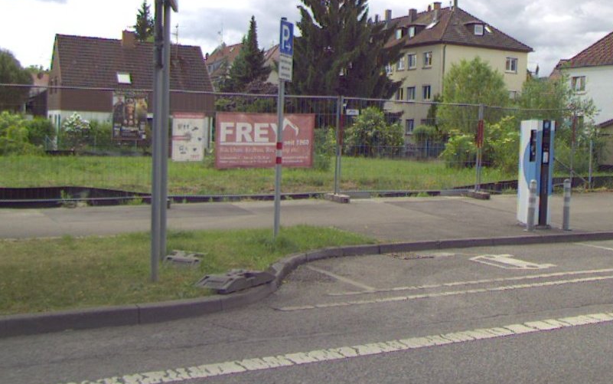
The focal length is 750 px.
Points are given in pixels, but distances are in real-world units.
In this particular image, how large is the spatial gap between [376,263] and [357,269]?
32cm

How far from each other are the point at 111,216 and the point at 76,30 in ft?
162

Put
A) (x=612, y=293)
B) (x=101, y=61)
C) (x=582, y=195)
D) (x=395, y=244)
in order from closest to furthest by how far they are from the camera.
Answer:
(x=612, y=293)
(x=395, y=244)
(x=582, y=195)
(x=101, y=61)

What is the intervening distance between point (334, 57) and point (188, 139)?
1836 inches

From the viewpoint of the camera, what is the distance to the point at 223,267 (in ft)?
23.7

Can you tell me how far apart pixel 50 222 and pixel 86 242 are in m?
2.05

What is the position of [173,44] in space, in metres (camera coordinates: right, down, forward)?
(-10.49, -11.23, 59.44)

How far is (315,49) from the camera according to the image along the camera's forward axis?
64.5 metres

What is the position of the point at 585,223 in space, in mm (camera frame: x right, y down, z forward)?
(4626, 503, 12386)

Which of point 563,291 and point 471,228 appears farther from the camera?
point 471,228

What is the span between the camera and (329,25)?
6185cm

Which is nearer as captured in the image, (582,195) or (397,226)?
(397,226)

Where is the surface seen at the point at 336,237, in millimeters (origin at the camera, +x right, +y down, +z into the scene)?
(406, 575, 10217)

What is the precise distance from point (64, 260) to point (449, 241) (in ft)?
17.9

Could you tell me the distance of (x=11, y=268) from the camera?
715cm

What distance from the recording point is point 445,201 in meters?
14.5

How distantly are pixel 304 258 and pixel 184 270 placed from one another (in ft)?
6.48

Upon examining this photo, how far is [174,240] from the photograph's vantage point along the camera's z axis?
8.65 meters

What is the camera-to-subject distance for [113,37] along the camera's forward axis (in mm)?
57837

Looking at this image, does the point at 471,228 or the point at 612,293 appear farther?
the point at 471,228

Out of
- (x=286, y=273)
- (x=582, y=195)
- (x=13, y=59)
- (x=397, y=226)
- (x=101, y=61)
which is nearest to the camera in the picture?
(x=286, y=273)

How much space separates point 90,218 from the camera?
11.3m

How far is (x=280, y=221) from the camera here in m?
11.1
